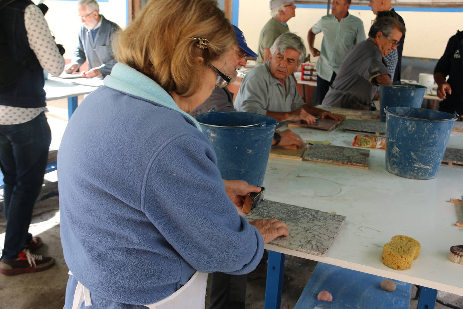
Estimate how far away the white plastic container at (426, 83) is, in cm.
496.5
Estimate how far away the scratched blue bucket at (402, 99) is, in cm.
249.8
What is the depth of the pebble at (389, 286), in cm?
175.2
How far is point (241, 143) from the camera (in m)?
1.392
